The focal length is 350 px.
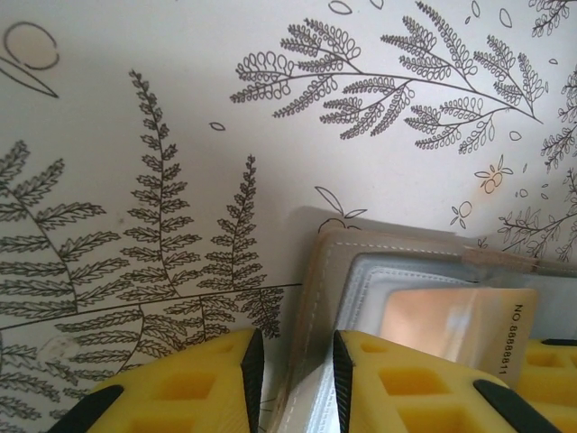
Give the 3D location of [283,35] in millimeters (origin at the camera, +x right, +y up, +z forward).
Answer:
(-2, 40, 76)

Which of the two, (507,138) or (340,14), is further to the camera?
(507,138)

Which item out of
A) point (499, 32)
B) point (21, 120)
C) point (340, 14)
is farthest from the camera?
point (499, 32)

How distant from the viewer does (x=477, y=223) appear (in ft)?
0.399

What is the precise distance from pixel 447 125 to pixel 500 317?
0.199 ft

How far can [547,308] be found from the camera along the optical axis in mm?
140

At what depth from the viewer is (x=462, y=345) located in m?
0.111

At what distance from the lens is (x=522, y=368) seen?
11.6 cm

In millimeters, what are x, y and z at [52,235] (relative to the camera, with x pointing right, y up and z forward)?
(-46, -4, 67)

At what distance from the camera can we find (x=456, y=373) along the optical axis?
0.066 m

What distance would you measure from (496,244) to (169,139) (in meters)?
0.119

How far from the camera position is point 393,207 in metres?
0.103

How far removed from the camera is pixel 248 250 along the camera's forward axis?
86mm

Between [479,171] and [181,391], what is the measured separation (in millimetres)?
108

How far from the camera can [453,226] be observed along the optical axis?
0.383ft

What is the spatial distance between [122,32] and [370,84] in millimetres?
57

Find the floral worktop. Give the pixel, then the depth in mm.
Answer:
(180, 135), 72 mm
